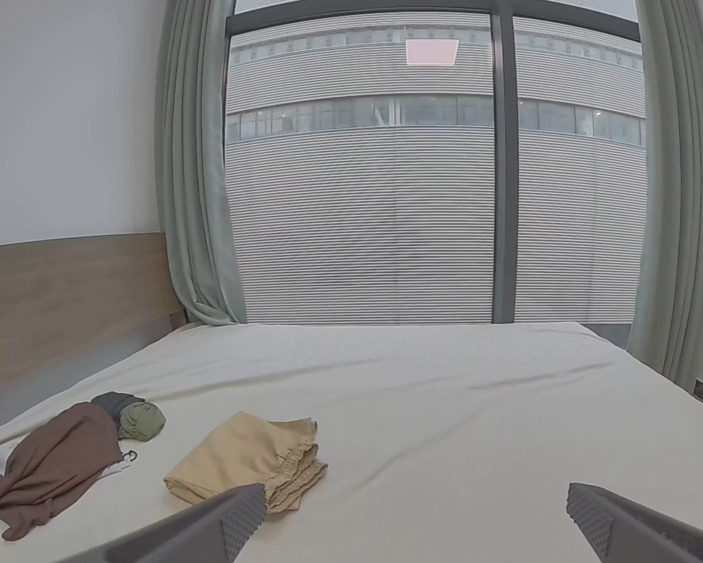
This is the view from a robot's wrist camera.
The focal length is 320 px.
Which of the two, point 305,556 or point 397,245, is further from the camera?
point 397,245
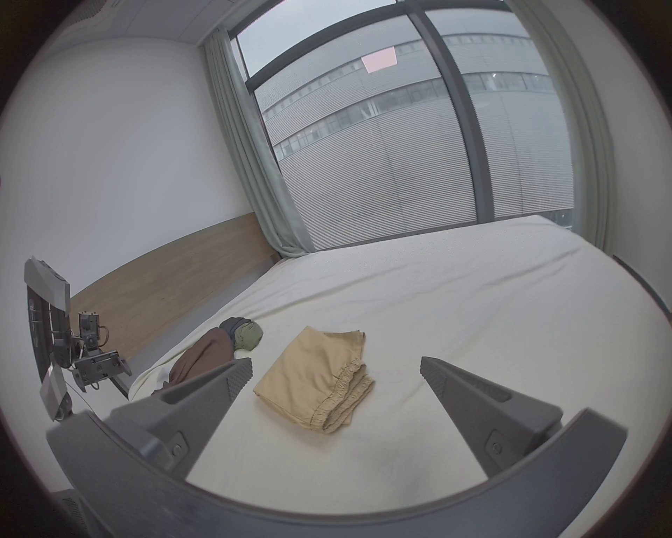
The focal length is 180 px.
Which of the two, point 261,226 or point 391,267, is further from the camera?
point 261,226
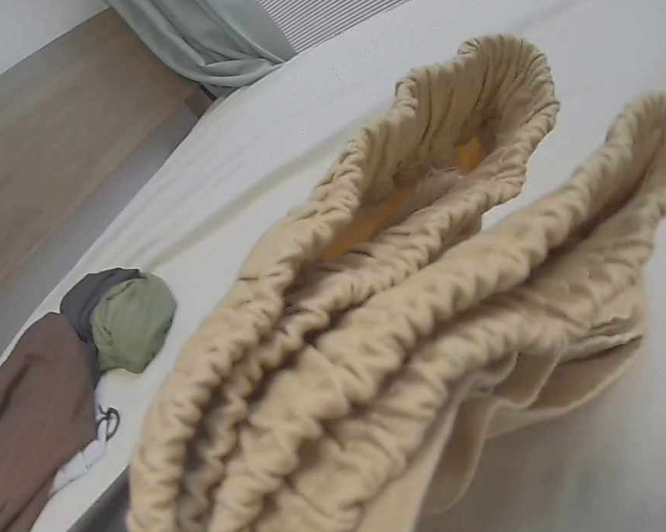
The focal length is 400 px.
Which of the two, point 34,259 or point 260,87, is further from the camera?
point 260,87
